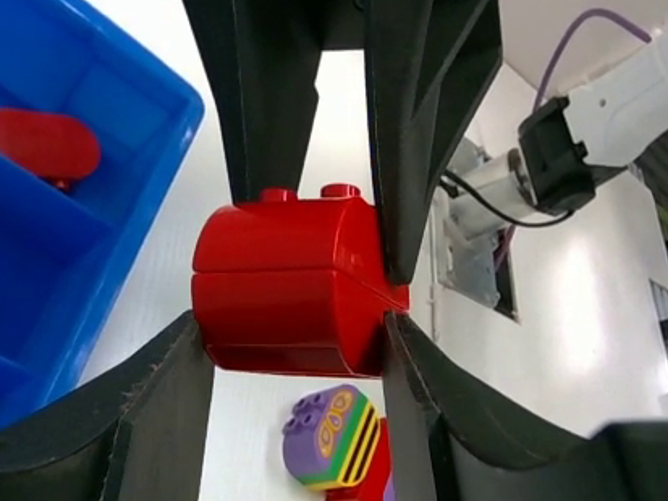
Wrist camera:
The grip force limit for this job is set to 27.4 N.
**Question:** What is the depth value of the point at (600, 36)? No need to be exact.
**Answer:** 82 cm.

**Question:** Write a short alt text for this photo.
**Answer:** Black gripper fingers around a shiny red toy block above a white surface, with a blue bin to the left.

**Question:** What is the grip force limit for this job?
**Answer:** 27.4 N

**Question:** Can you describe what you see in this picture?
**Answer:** Your wrist view shows a red toy block between black gripper fingers, with a blue divided bin on the left, a colorful striped block below, and part of a robot arm with cables on the right.

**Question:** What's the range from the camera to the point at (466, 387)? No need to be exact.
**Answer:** 10 cm.

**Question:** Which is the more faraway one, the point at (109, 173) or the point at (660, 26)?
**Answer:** The point at (660, 26).

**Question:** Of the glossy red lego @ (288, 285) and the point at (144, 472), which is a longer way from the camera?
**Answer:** The glossy red lego @ (288, 285).

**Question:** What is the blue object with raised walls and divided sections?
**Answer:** It is a blue plastic bin with compartments.

